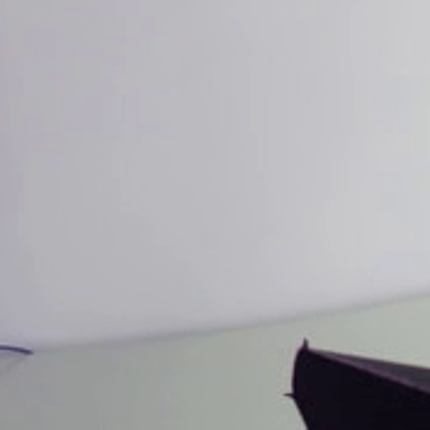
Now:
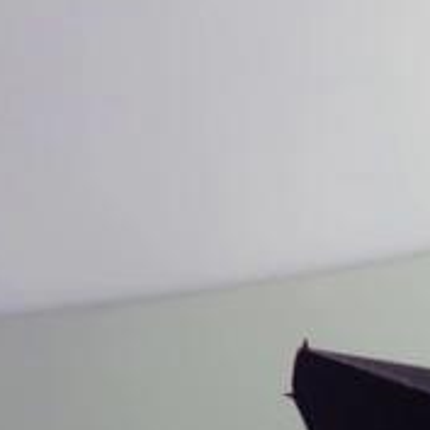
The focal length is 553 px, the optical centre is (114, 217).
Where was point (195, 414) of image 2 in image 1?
out of view
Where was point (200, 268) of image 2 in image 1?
[244, 299]
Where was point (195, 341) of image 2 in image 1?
[238, 374]
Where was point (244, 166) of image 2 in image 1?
[286, 198]
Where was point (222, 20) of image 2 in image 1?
[262, 54]
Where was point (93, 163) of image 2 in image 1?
[138, 198]
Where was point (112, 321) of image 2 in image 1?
[158, 353]
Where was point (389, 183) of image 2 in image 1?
out of view
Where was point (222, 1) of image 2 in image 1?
[261, 34]
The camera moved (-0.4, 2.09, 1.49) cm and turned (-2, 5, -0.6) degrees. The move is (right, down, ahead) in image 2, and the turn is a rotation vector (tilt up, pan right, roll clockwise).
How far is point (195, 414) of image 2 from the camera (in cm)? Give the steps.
In image 1: out of view, so can't triangulate
Estimated depth ≈ 46.1 cm
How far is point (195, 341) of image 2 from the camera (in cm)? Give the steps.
In image 1: (238, 374)
Lens distortion: too large to triangulate
Estimated depth ≈ 62.3 cm
